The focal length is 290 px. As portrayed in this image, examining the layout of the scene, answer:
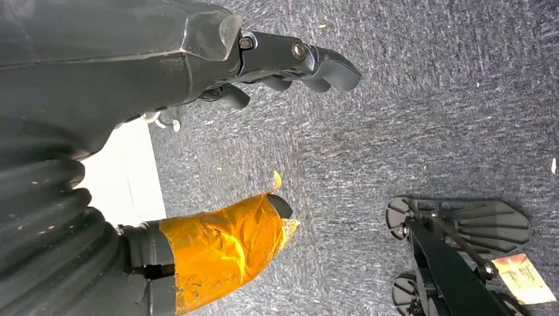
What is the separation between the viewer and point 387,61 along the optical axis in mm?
426

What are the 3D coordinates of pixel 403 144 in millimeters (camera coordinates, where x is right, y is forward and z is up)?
(186, 427, 17)

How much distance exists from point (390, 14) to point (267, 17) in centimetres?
24.5

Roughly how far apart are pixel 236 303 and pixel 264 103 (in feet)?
1.727

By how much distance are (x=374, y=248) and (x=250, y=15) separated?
513 millimetres

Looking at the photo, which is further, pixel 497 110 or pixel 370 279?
pixel 370 279

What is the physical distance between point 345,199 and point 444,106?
0.215 meters

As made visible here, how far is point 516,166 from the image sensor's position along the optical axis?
34.5 cm

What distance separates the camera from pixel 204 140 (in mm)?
748

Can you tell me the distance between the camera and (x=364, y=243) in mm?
490

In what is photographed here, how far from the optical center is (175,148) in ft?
2.757

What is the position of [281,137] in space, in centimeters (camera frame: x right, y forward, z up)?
(0.2, 58.0, 3.6)

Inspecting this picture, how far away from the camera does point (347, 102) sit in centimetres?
47.8

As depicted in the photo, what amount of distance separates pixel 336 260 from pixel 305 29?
1.406 ft

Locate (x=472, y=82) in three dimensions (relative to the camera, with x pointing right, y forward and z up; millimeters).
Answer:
(248, 362, 94)

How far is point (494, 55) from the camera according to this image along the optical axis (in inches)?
13.60

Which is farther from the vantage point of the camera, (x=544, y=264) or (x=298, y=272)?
(x=298, y=272)

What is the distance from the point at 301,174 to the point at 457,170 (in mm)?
266

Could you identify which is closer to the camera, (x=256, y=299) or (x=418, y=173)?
(x=418, y=173)

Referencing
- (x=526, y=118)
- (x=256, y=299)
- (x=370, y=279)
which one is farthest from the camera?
(x=256, y=299)

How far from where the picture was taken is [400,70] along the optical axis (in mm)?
416

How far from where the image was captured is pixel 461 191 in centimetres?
38.6

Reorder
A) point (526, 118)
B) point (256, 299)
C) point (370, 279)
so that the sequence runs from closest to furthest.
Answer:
point (526, 118)
point (370, 279)
point (256, 299)
